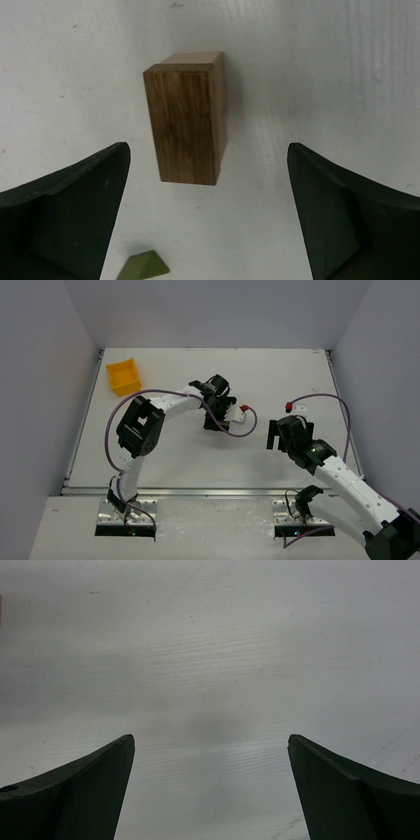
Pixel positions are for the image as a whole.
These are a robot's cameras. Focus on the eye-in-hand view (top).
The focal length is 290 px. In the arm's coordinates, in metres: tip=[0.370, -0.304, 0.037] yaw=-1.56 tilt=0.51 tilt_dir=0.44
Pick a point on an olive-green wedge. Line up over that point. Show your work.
Olive-green wedge: pixel (140, 270)
Going straight down, the gripper lands at: (205, 164)
Error right in the image ≈ -0.059 m
Error up in the image ≈ -0.115 m
Image right, in the arm's axes = (cos(yaw), sin(yaw)) = (cos(-1.56), sin(-1.56)) = (0.011, -1.000)
Image up, in the arm's axes = (-sin(yaw), cos(yaw)) = (1.000, 0.011)
Move = error right · image right + error up · image up = -0.059 · (0.011, -1.000) + (-0.115) · (1.000, 0.011) = (-0.116, 0.058) m
New position = tip + move = (0.370, -0.304) + (-0.116, 0.058) = (0.254, -0.246) m
Length of the move = √((-0.116)² + 0.058²) = 0.130 m
Lined up before moving (within 0.02 m)? 0.130 ≥ 0.02, so no
